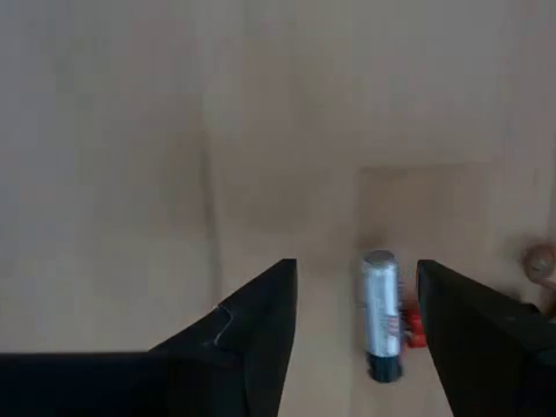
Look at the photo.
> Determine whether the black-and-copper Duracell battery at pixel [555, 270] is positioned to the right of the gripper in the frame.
yes
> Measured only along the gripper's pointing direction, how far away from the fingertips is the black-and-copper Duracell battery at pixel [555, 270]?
Still 1.6 centimeters.
